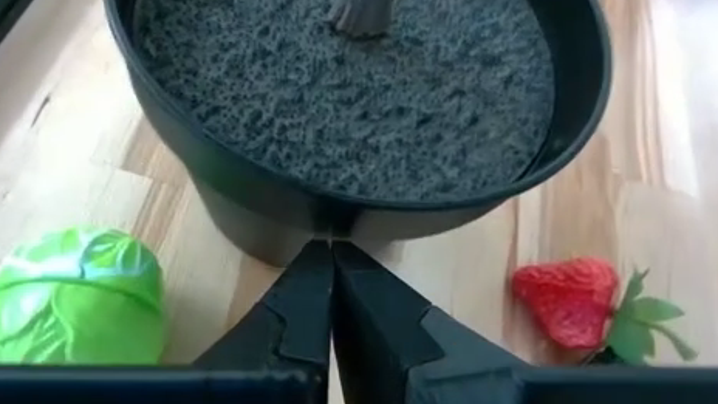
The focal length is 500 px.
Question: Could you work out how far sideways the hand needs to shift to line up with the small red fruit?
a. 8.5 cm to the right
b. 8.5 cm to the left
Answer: a. 8.5 cm to the right

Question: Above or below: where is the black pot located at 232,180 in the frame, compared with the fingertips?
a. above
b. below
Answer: a. above

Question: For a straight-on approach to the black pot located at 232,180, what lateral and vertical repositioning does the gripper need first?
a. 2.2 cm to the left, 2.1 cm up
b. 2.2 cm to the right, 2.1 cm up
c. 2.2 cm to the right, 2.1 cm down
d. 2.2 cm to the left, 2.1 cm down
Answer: a. 2.2 cm to the left, 2.1 cm up

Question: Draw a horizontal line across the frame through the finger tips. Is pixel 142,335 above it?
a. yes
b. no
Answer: b. no

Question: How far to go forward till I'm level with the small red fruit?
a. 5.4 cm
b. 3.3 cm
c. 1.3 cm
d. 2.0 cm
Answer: a. 5.4 cm

